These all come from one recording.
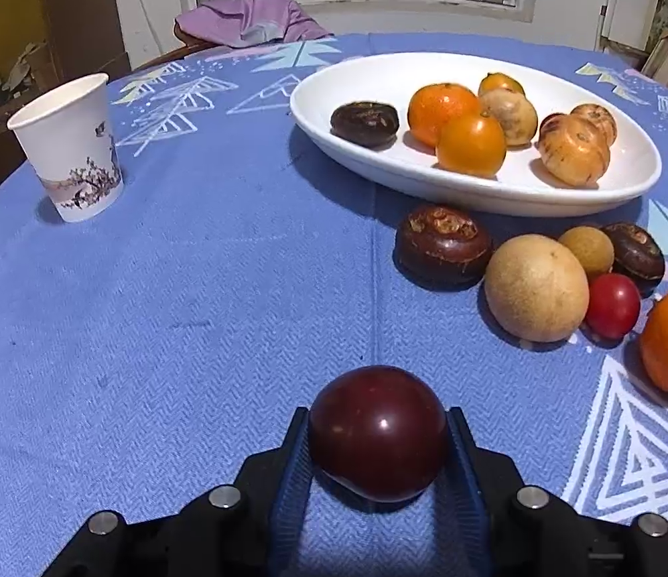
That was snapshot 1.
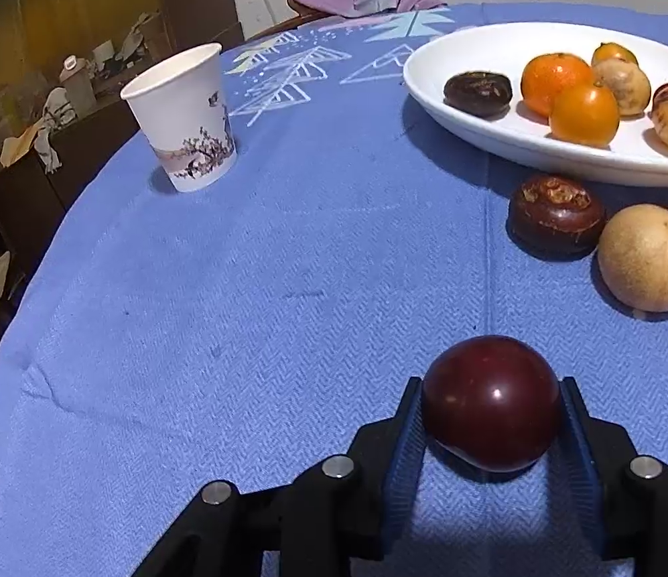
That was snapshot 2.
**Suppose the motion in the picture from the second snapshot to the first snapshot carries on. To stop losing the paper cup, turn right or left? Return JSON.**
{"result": "left"}

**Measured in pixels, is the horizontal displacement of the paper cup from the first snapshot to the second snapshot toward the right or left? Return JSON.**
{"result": "right"}

